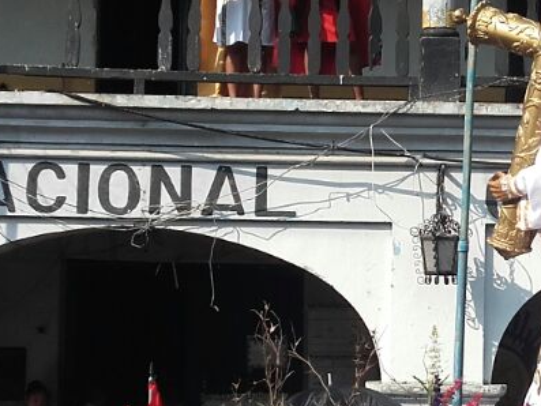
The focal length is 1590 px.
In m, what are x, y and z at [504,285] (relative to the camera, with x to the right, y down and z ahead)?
(1.58, 0.56, 10.65)

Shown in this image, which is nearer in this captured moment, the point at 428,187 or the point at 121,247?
the point at 428,187

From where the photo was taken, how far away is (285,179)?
10.9m

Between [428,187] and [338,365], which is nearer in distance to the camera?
[428,187]

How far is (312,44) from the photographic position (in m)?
11.6

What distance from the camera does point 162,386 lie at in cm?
1439

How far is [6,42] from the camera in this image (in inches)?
519

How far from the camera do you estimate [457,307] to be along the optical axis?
34.2 ft

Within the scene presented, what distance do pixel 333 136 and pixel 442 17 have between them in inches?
44.6

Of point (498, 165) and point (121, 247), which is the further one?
point (121, 247)

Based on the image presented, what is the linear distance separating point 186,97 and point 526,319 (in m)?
4.46

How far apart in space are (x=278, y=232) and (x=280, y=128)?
706mm

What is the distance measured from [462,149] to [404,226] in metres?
0.67

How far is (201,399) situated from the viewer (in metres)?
14.4

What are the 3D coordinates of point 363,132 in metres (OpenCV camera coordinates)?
(0.63, -0.48, 10.81)

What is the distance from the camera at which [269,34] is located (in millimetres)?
11273

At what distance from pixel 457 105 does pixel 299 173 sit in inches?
46.2

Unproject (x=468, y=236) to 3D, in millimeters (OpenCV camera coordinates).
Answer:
(1319, 221, 10551)

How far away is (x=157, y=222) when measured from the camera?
1098 cm

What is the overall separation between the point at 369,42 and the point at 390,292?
180 centimetres

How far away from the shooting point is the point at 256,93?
1139 centimetres
